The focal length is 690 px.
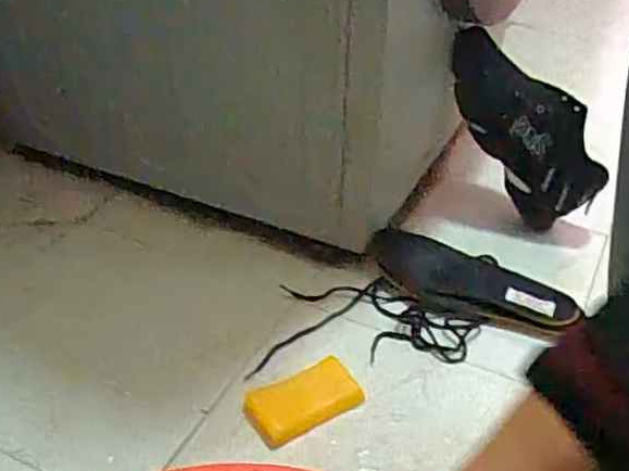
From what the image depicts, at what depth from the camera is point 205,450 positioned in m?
0.613

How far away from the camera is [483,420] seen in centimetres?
64.2

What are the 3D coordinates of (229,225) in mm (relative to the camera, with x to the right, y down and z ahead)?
(-103, -10, 866)

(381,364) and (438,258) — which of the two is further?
(438,258)

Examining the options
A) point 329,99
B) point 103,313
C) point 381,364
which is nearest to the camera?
point 381,364

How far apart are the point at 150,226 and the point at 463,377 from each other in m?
0.404

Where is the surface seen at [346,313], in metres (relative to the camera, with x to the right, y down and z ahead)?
(0.035, 0.086, 0.752)

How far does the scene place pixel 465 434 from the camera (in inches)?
24.88

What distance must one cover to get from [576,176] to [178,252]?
486 millimetres

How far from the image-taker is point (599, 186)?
0.843 m

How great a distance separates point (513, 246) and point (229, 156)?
0.378 metres

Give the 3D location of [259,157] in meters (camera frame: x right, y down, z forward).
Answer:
(-0.071, -0.098, 0.932)

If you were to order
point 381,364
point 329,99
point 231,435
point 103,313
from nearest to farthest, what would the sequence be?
point 231,435 → point 381,364 → point 103,313 → point 329,99

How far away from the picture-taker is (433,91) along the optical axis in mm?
899

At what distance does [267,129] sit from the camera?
2.972ft

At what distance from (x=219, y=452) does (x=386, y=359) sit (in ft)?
0.637

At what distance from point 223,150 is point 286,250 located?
0.180m

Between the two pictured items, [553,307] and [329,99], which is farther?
[329,99]

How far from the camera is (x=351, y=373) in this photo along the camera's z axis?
0.678m

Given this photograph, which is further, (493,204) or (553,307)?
(493,204)

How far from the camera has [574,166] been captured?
840mm

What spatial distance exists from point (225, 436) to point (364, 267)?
264 millimetres

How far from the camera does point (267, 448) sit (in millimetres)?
613
